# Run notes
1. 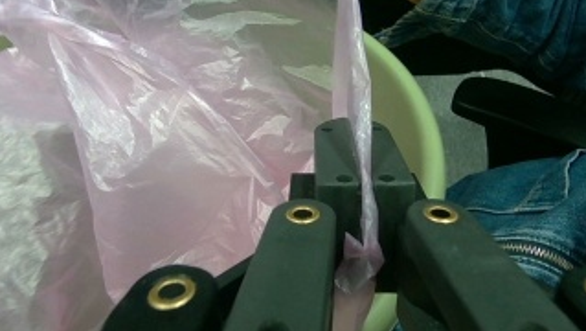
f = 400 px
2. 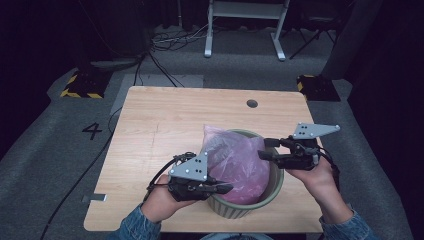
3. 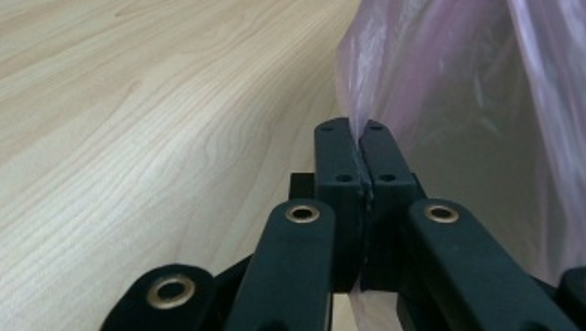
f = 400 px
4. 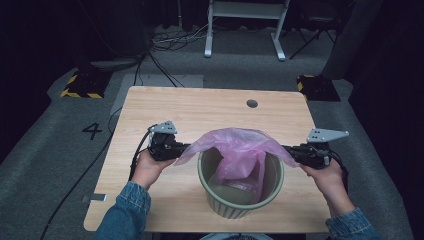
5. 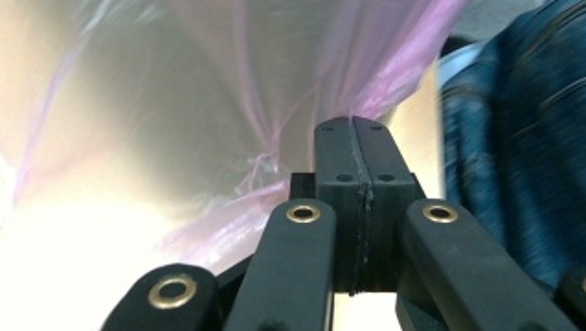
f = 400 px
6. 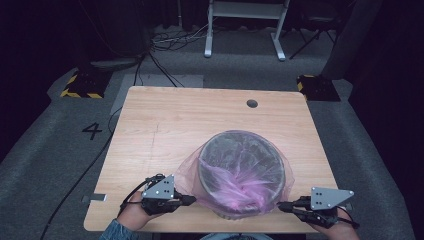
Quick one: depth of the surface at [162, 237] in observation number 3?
Approximately 0.222 meters.

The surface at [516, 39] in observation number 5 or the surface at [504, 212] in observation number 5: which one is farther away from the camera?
The surface at [516, 39] in observation number 5.

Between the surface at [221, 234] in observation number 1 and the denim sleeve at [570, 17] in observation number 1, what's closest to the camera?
The surface at [221, 234] in observation number 1.

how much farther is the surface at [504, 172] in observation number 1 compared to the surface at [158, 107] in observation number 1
Approximately 0.177 meters.

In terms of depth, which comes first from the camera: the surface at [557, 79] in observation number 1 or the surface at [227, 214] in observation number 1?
The surface at [227, 214] in observation number 1.

